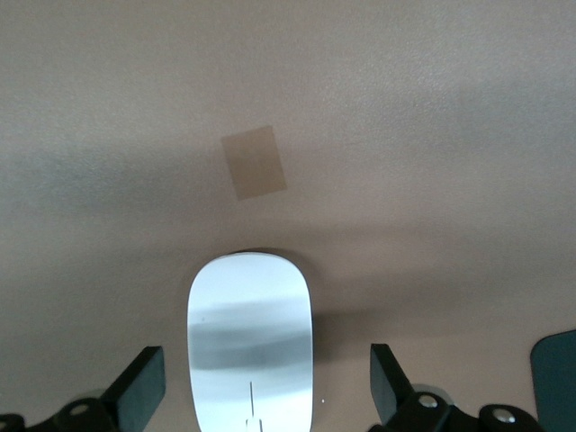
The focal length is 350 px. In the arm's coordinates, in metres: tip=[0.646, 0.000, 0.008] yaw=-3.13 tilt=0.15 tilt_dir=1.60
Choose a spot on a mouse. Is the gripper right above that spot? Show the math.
Mouse: pixel (250, 347)
Going straight down, the gripper lands at: (268, 351)
Error right in the picture ≈ -0.008 m
Error up in the picture ≈ 0.003 m
Picture right, in the arm's axes = (cos(yaw), sin(yaw)) = (cos(-3.13), sin(-3.13)) = (-1.000, -0.012)
Picture up, in the arm's axes = (-sin(yaw), cos(yaw)) = (0.012, -1.000)
Move = error right × picture right + error up × picture up = -0.008 × (-1.000, -0.012) + 0.003 × (0.012, -1.000) = (0.008, -0.003) m
Goal = tip + move = (0.646, 0.000) + (0.008, -0.003) = (0.654, -0.003) m
Length of the move = √(0.008² + (-0.003)²) = 0.009 m
Lined up (within 0.02 m)? 0.009 < 0.02, so yes
